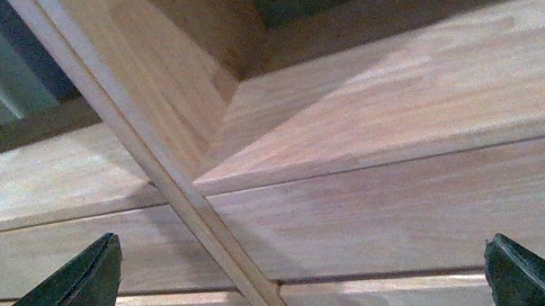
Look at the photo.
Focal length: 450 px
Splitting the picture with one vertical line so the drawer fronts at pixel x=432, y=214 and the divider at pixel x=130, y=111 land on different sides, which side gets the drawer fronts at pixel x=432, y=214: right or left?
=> right
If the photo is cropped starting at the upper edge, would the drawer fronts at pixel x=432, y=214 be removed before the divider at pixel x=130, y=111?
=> no
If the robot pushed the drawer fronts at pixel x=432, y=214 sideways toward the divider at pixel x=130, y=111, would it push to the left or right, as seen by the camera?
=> left
